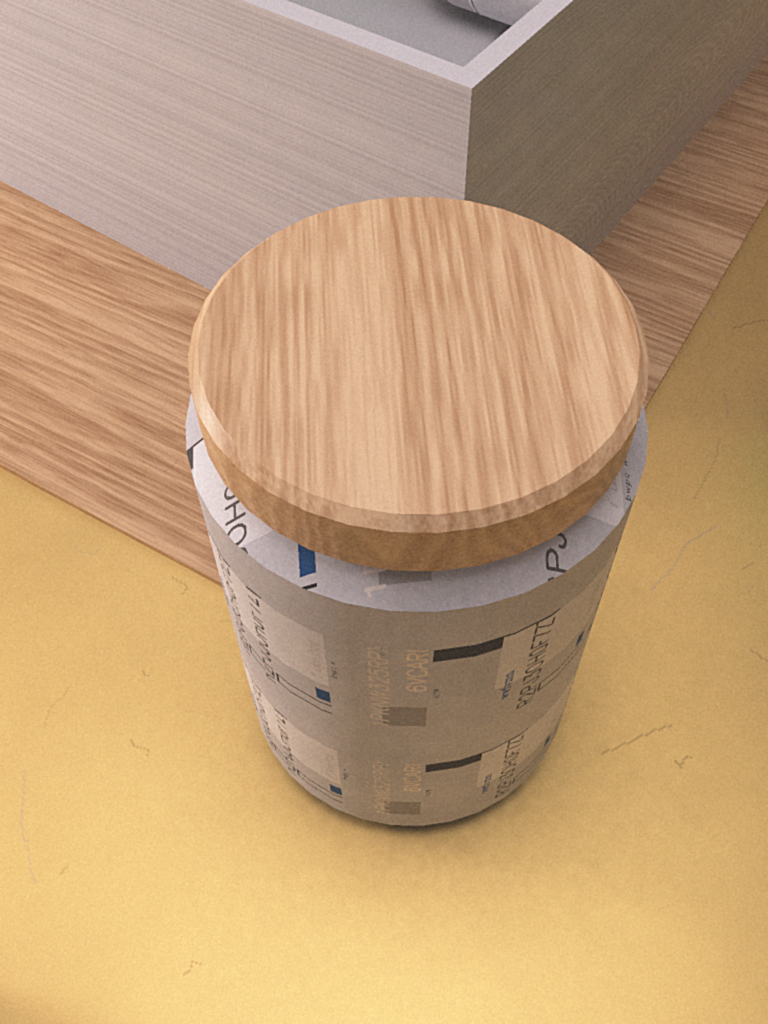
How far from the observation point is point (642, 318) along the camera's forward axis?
0.37 metres

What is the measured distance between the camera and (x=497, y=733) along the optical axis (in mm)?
215

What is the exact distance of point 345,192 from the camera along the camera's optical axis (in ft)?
0.97

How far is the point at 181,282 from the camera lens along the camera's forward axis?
0.38 metres

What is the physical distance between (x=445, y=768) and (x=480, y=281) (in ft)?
0.35

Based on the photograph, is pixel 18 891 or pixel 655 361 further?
pixel 655 361

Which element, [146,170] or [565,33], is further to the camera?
[146,170]

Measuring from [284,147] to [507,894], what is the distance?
0.22 meters

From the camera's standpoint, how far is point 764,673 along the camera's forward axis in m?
0.29

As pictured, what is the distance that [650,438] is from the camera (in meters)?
0.34

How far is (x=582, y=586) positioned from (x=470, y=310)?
0.175 ft

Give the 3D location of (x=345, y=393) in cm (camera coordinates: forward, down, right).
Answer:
(16.5, -2.0, -0.6)

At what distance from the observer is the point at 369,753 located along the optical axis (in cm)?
21.7

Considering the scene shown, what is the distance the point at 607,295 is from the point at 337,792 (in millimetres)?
136

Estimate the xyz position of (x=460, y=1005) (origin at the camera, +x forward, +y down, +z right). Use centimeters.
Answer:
(23.7, 11.7, 1.8)

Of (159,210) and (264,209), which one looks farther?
(159,210)

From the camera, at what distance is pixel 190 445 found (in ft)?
0.60
